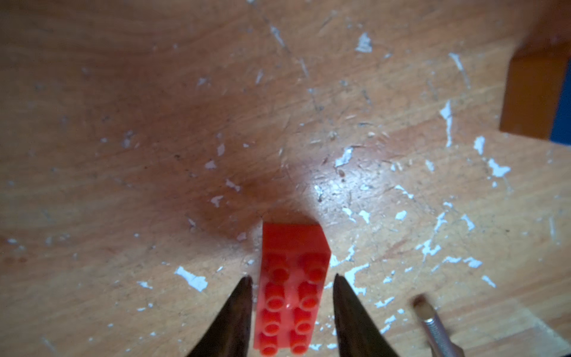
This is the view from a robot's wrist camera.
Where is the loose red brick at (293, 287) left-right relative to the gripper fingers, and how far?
Right: 2 millimeters.
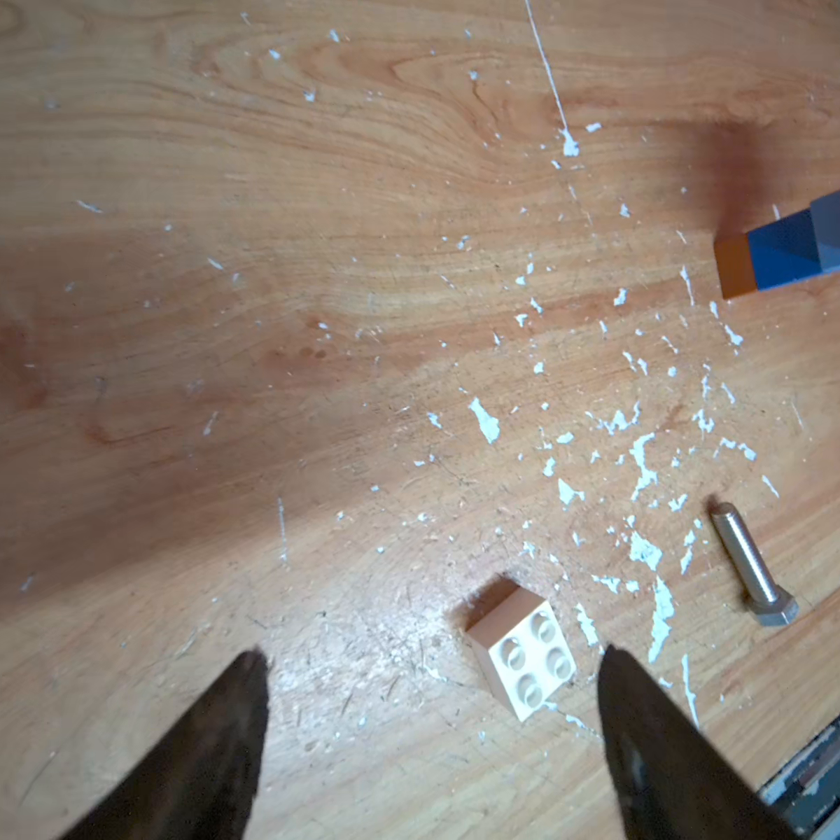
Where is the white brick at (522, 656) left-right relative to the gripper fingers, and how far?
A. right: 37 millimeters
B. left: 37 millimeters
A.
